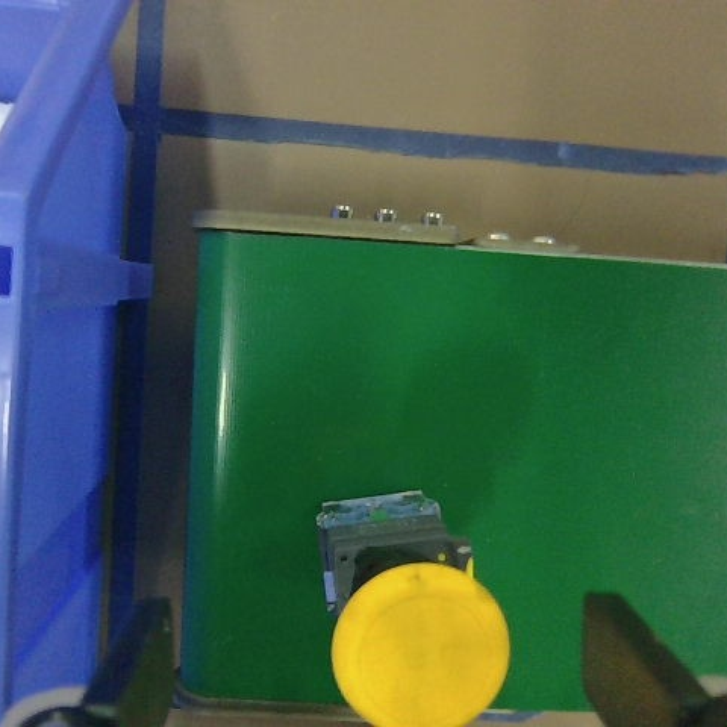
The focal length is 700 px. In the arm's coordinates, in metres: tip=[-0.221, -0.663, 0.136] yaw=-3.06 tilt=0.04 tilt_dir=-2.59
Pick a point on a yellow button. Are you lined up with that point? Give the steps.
Yellow button: pixel (415, 633)
Going straight down, the gripper lands at: (371, 617)
Offset right in the image ≈ 0.010 m
Offset up in the image ≈ -0.003 m
Image right, in the arm's axes = (cos(yaw), sin(yaw)) = (cos(-3.06), sin(-3.06)) = (-0.997, -0.082)
Image up, in the arm's axes = (-sin(yaw), cos(yaw)) = (0.082, -0.997)
Move = offset right × image right + offset up × image up = 0.010 × (-0.997, -0.082) + (-0.003) × (0.082, -0.997) = (-0.010, 0.002) m
Goal = tip + move = (-0.221, -0.663) + (-0.010, 0.002) = (-0.231, -0.661) m
Distance to move = √((-0.010)² + 0.002²) = 0.010 m
Lined up (within 0.02 m)? 0.010 < 0.02, so yes
